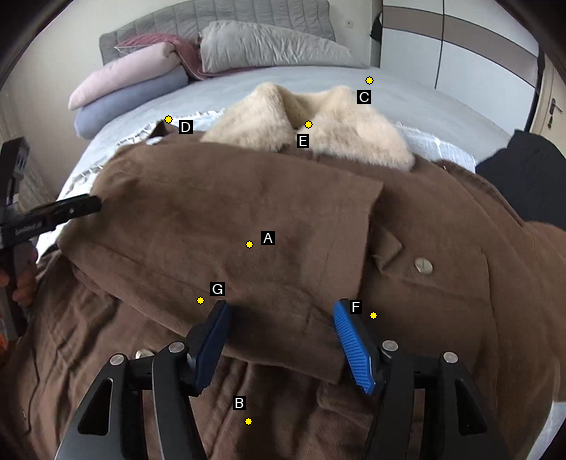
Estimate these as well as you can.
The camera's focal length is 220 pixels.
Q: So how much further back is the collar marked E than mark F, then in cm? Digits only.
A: 11
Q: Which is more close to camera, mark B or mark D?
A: mark B
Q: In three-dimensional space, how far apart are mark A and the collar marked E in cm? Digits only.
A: 17
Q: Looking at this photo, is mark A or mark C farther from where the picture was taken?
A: mark C
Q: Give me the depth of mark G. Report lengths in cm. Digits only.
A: 11
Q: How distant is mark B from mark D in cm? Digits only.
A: 59
